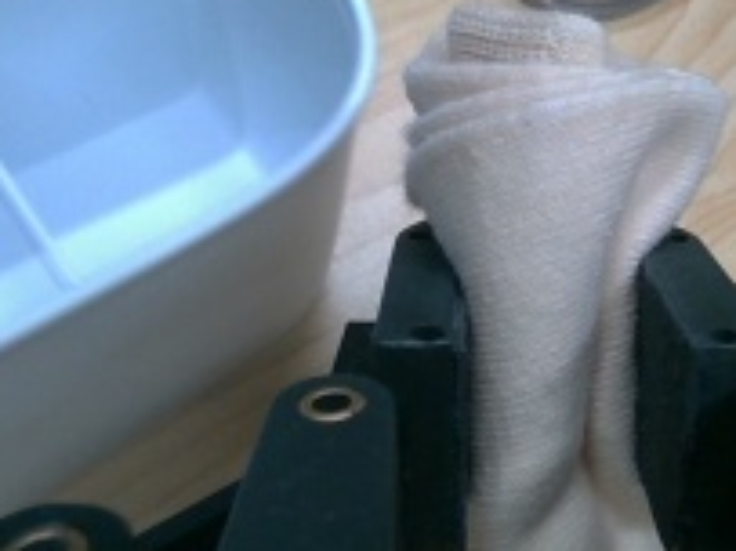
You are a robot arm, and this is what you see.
1. is the spot at pixel x=5, y=161 closer than 9 cm to the camera
Return JSON.
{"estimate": false}
2. Taking 20 cm as the threshold, is the cream knit sock seen at x=556, y=183 beyond it from the camera? Return JSON.
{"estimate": false}
3. What is the direct line distance between the spot at pixel x=59, y=309 and the cream knit sock seen at x=556, y=183? In cm, please. Return JSON.
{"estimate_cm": 6.2}
